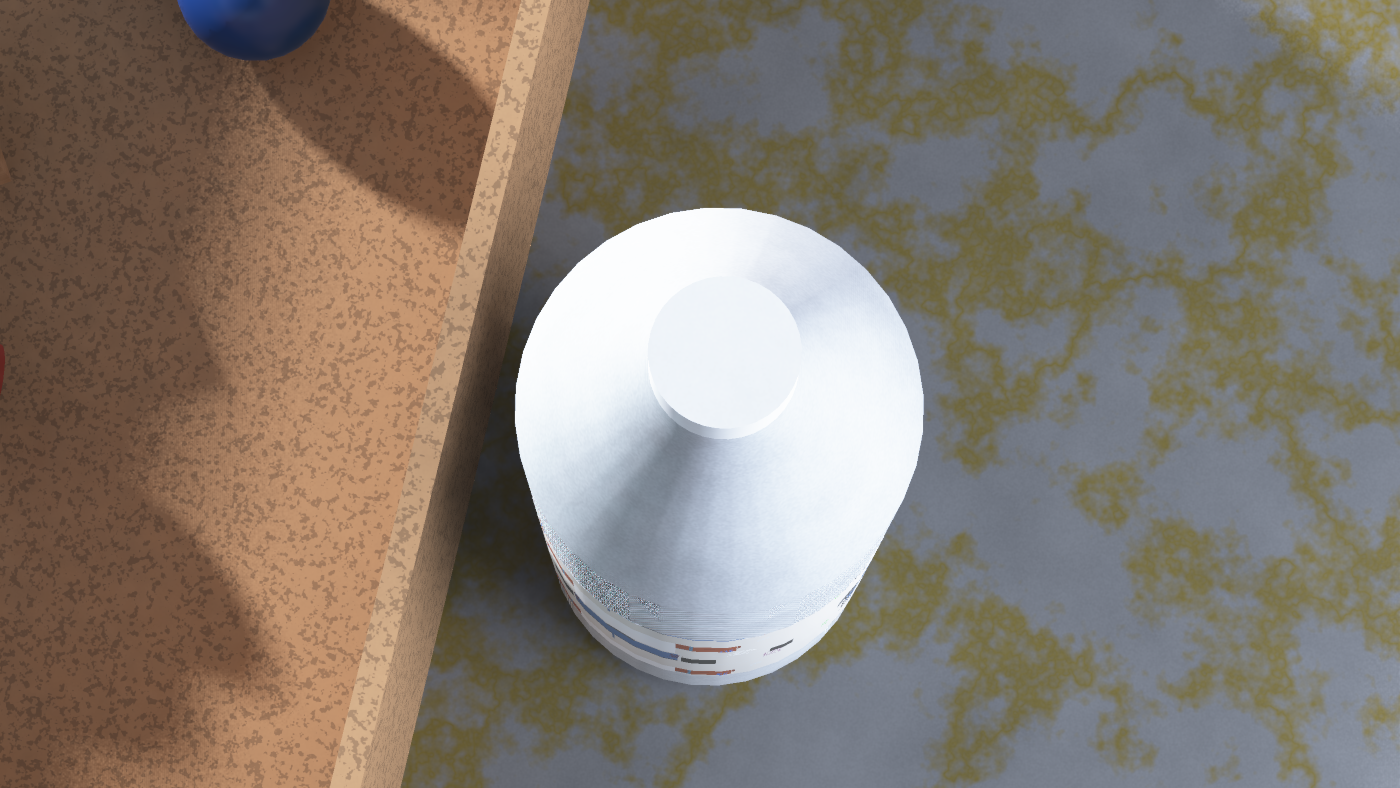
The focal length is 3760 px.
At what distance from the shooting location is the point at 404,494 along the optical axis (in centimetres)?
91.8

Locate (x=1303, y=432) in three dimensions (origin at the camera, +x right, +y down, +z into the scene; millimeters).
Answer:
(167, 11, 1043)

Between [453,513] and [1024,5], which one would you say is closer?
[453,513]

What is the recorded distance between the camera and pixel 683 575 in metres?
0.79

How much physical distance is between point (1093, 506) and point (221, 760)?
0.25 metres

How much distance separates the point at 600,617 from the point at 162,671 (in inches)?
6.24

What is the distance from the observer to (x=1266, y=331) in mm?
1047

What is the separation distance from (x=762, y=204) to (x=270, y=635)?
0.18m

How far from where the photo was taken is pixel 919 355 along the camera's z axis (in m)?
1.05

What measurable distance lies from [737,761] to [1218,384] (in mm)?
170

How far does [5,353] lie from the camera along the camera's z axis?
40.97 inches

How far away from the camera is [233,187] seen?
3.438 feet

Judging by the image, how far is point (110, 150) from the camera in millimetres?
1049

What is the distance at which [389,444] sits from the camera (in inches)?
40.86

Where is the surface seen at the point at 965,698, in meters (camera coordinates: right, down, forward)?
(0.073, 0.084, 1.032)
